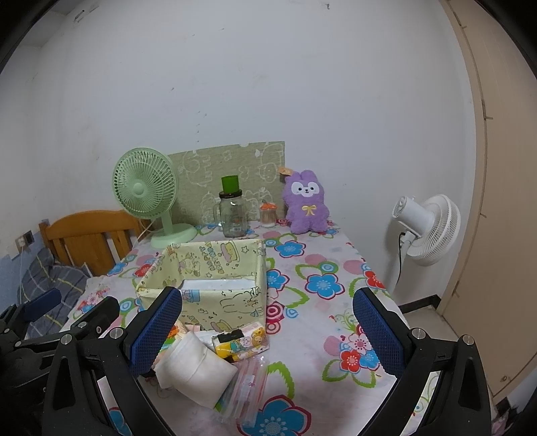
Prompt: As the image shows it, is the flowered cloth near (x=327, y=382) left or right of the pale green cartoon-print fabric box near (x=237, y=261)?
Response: Right

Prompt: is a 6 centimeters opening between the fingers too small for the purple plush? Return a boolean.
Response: True

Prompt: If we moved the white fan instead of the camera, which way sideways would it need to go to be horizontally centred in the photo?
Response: Left

